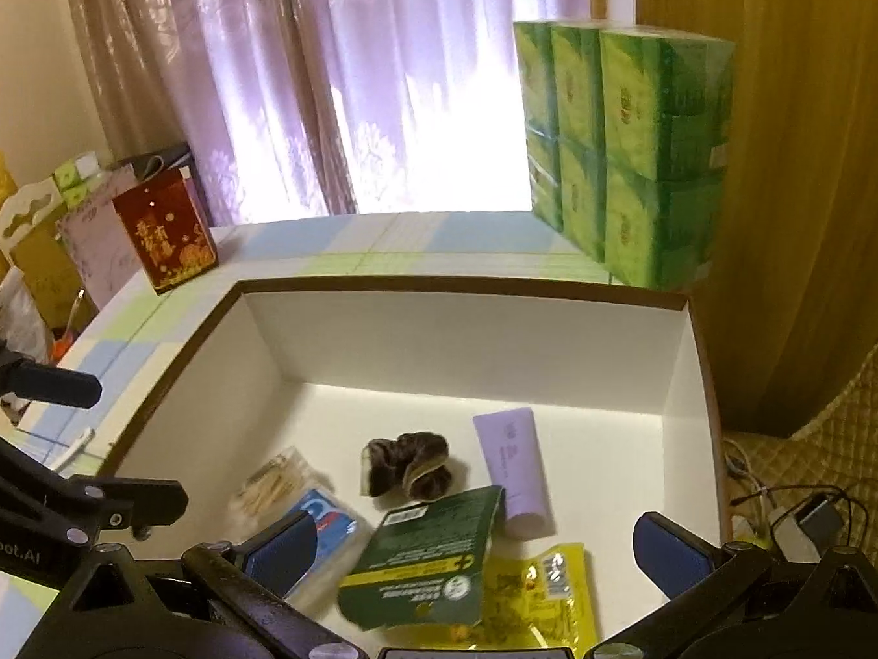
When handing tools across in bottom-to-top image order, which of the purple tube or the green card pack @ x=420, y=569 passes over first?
the green card pack
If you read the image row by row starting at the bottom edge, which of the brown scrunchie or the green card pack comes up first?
the green card pack
